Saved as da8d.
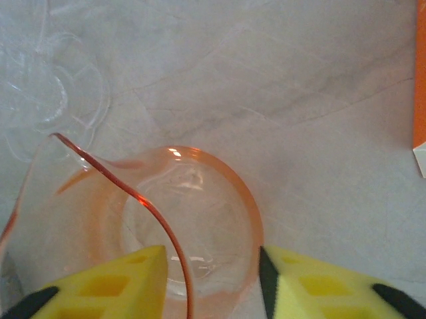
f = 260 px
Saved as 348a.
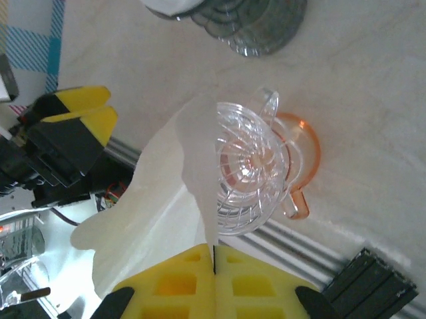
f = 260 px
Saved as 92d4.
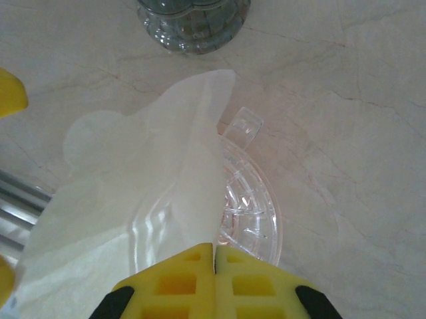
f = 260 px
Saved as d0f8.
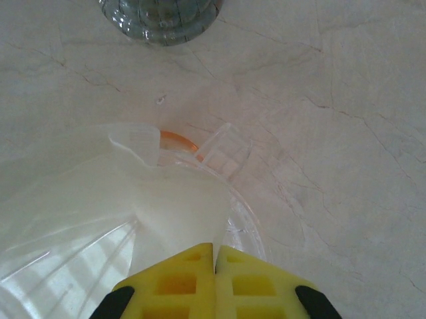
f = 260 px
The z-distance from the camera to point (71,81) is 22.8 centimeters.
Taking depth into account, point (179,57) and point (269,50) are 8.5 centimeters apart.
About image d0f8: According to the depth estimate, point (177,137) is 24.7 centimeters from the camera.
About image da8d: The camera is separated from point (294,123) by 15.0 centimeters.
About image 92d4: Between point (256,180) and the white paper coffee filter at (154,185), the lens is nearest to the white paper coffee filter at (154,185).
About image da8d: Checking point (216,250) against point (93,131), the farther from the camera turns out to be point (93,131).
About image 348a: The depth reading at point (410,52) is 26.3 centimeters.
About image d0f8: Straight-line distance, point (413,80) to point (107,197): 32.6 centimeters.
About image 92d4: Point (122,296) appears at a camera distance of 5.9 centimeters.
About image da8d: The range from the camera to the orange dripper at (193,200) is 16.5 centimeters.
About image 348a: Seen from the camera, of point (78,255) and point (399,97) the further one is point (78,255).
